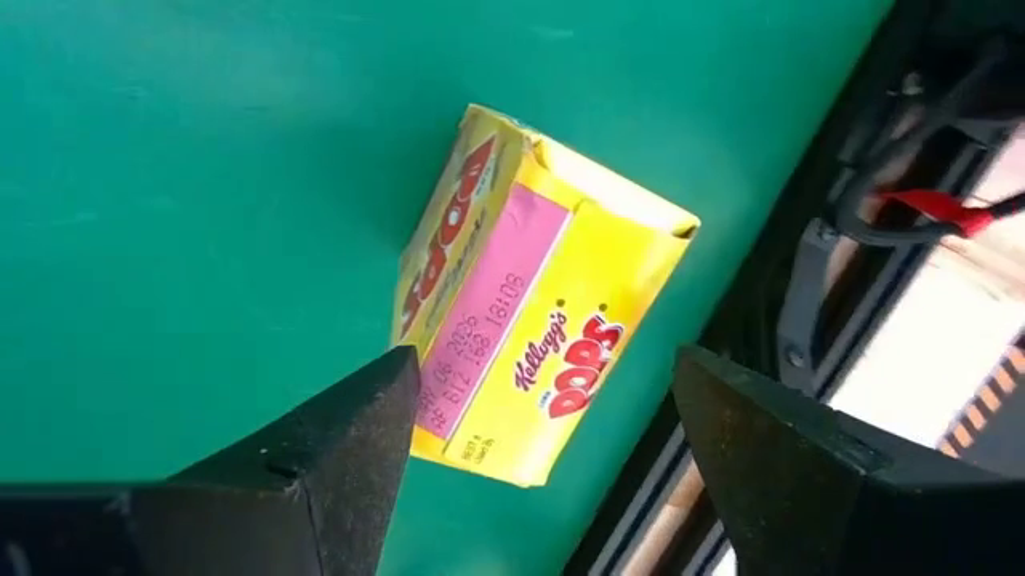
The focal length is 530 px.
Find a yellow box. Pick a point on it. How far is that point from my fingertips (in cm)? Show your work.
Where the fingertips would meet: pixel (564, 378), depth ≈ 10.9 cm
Yellow box: pixel (546, 248), depth ≈ 10.1 cm
Ahead = object depth - fingertip depth = 10.1 - 10.9 = -0.8 cm
Right of the fingertips ≈ -0.4 cm
Down from the fingertips ≈ -2.6 cm
Straight-line distance = √(ahead² + right² + down²) = √((-0.8)² + (-0.4)² + (-2.6)²) = 2.7 cm
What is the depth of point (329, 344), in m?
0.236
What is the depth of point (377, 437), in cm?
8.2
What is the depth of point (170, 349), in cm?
23.0
